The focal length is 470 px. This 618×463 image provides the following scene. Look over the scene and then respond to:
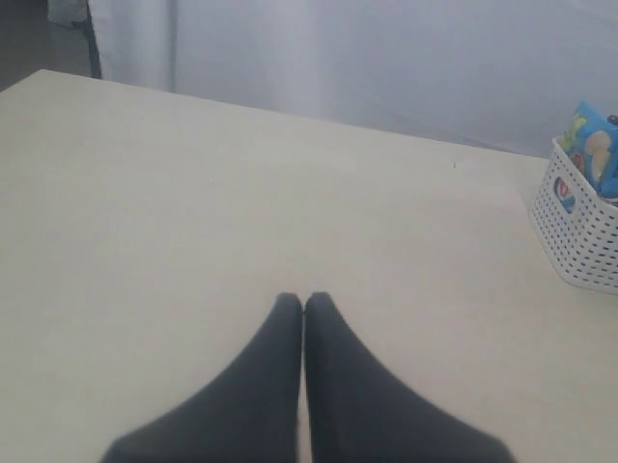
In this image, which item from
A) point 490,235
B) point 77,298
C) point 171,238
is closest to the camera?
point 77,298

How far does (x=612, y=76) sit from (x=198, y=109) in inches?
26.56

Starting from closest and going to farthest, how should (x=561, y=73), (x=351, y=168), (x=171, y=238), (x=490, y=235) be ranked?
1. (x=171, y=238)
2. (x=490, y=235)
3. (x=351, y=168)
4. (x=561, y=73)

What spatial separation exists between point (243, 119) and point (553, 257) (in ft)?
1.390

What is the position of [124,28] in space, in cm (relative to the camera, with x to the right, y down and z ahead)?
(-33.4, -33.2, 87.6)

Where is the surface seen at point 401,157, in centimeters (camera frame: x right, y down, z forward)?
(12.8, -7.1, 64.7)

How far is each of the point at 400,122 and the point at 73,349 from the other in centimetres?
70.7

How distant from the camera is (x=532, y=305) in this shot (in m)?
0.436

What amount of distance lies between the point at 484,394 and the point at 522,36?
25.43 inches

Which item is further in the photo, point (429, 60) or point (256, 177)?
point (429, 60)

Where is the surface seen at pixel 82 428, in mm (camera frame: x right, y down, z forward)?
(-131, 128, 280)

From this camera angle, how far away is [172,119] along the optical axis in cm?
63.2

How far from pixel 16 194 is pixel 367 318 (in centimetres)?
34.4

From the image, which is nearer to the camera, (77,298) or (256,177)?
(77,298)

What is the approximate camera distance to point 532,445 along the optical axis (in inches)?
12.50

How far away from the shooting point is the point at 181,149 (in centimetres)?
57.2

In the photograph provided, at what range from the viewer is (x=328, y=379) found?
75 millimetres

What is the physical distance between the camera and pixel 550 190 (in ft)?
1.724

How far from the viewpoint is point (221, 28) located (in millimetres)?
847

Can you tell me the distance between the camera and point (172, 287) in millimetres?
383

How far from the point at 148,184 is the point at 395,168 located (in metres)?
0.308

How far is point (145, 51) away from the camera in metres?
0.892

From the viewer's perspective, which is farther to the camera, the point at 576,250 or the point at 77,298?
the point at 576,250
